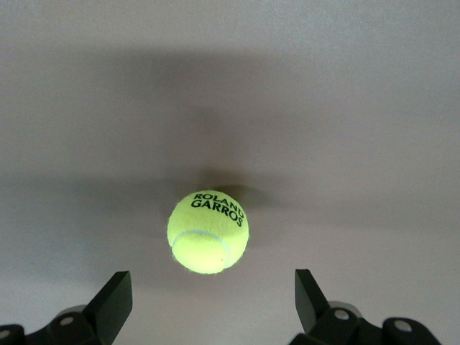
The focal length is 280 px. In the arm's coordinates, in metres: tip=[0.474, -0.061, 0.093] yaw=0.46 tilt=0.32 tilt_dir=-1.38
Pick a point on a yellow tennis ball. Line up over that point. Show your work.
Yellow tennis ball: at (208, 226)
Going straight down, the gripper lands at: (221, 231)
Offset right in the picture ≈ -0.009 m
Offset up in the picture ≈ 0.004 m
Picture right, in the arm's axes = (cos(yaw), sin(yaw)) = (cos(0.46), sin(0.46)) = (0.896, 0.444)
Picture up, in the arm's axes = (-sin(yaw), cos(yaw)) = (-0.444, 0.896)
Move = offset right * picture right + offset up * picture up = -0.009 * (0.896, 0.444) + 0.004 * (-0.444, 0.896) = (-0.010, 0.000) m
Target = tip + move = (0.474, -0.061) + (-0.010, 0.000) = (0.464, -0.061) m
Length of the move = sqrt((-0.010)^2 + 0.000^2) = 0.010 m
Lined up to begin with (within 0.02 m)? 0.010 < 0.02, so yes
